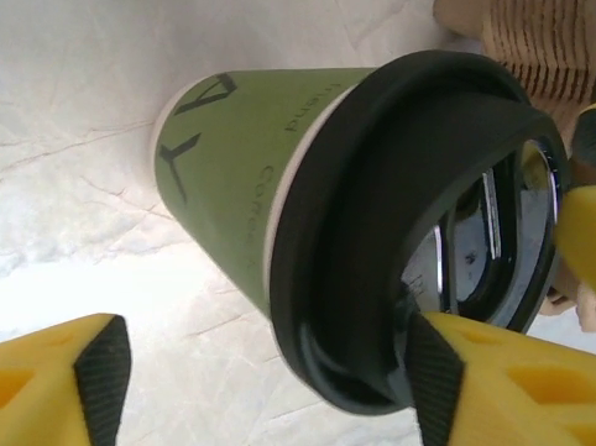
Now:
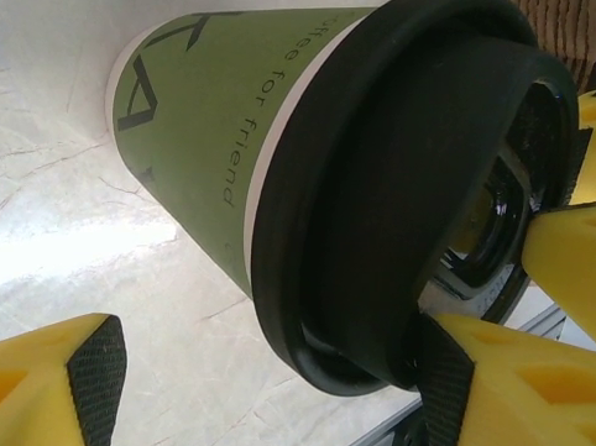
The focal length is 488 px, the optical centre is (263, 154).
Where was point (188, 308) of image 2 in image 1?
[174, 321]
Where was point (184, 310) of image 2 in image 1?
[170, 324]
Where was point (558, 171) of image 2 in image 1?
moved
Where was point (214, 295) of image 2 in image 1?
[203, 311]
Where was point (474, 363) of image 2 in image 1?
on the gripper
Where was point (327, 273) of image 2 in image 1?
moved
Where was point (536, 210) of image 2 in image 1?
moved
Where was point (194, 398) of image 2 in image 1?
[181, 422]
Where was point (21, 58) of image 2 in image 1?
[6, 53]
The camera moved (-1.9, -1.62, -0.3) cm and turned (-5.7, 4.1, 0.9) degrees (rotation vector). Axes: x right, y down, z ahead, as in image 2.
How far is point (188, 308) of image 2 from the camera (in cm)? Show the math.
In image 1: (174, 321)
Lens distortion: small
With the camera's turn undone = (174, 321) rotated by (5.7, -4.1, -0.9) degrees = (143, 272)
Parallax in x = 143 - 188 = -45 px
Pixels from centre = 143 - 263 = -120 px
Depth = (focal length · move right - pixels from centre · move ahead) / parallax = (488 · (-1.9) - (-120) · (-0.3)) / (-45) = (-927.2 - 36) / (-45) = -963.2 / (-45) = 21.4 cm
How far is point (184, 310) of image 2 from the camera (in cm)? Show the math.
In image 1: (170, 324)
Lens distortion: small
With the camera's turn undone = (170, 324) rotated by (5.7, -4.1, -0.9) degrees = (139, 275)
Parallax in x = 139 - 184 = -45 px
Pixels from centre = 139 - 263 = -124 px
Depth = (focal length · move right - pixels from centre · move ahead) / parallax = (488 · (-1.9) - (-124) · (-0.3)) / (-45) = (-927.2 - 37.2) / (-45) = -964.4 / (-45) = 21.4 cm
